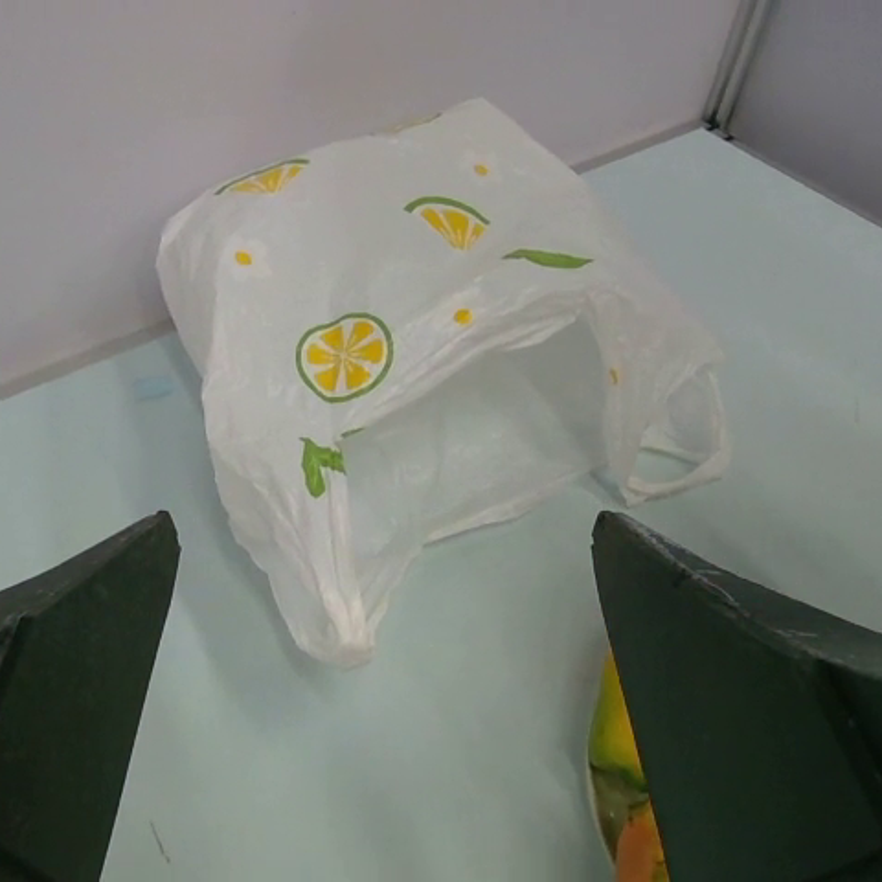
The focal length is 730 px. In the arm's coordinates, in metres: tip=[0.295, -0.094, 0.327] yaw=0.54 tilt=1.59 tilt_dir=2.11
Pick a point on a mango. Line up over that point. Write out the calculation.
Mango: at (618, 746)
Where the gripper would land: (398, 845)
Gap right in the image ≈ 0.119 m
Gap up in the image ≈ 0.039 m
Image right, in the arm's axes = (cos(yaw), sin(yaw)) = (cos(0.54), sin(0.54)) = (0.858, 0.514)
Image up, in the arm's axes = (-sin(yaw), cos(yaw)) = (-0.514, 0.858)
Move = gap right × image right + gap up × image up = 0.119 × (0.858, 0.514) + 0.039 × (-0.514, 0.858) = (0.082, 0.095) m
Goal = tip + move = (0.295, -0.094) + (0.082, 0.095) = (0.377, 0.001) m
Distance to move = √(0.082² + 0.095²) = 0.125 m
Lined up before the move (within 0.02 m)? 0.125 ≥ 0.02, so no
